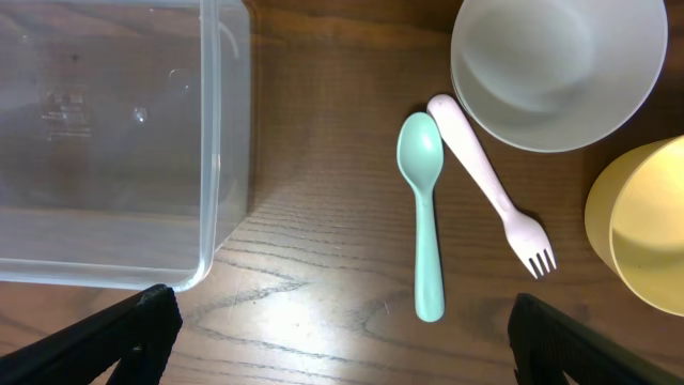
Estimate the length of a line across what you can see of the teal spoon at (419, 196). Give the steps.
Physical span ≈ 16.0 cm
Edges: (419, 112), (421, 319)
Span in pixels = √((421 − 419)² + (319 − 112)²) = 207 px
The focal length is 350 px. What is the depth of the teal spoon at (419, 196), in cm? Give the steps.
Depth = focal length × physical span ÷ span in pixels = 350 × 16.0 ÷ 207 = 27.1 cm
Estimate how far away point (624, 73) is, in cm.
21.1
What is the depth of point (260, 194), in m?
0.270
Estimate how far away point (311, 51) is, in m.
0.251
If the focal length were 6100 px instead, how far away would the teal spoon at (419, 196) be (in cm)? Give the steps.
Depth = focal length × physical span ÷ span in pixels = 6100 × 16.0 ÷ 207 = 471.5 cm
